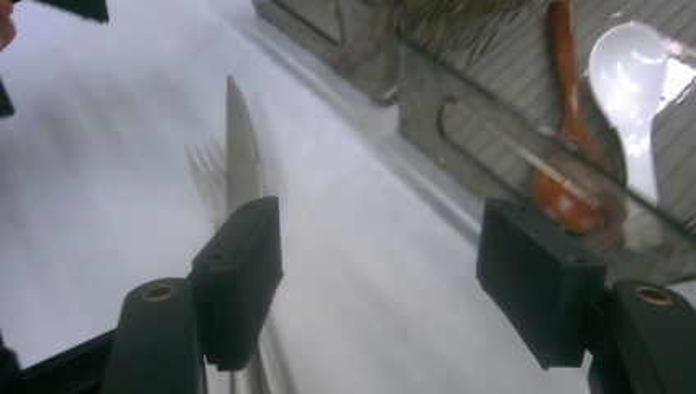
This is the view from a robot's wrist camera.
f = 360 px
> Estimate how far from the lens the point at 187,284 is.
6.7 centimeters
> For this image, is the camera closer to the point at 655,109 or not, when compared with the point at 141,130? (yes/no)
Yes
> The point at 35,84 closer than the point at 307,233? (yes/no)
No
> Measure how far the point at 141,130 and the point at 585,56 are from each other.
30.6 centimeters
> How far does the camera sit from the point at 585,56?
23.4 centimeters
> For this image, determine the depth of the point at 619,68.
20.6 centimeters
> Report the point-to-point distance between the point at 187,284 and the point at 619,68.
25.1 centimeters
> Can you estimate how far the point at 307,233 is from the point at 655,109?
20.8 centimeters
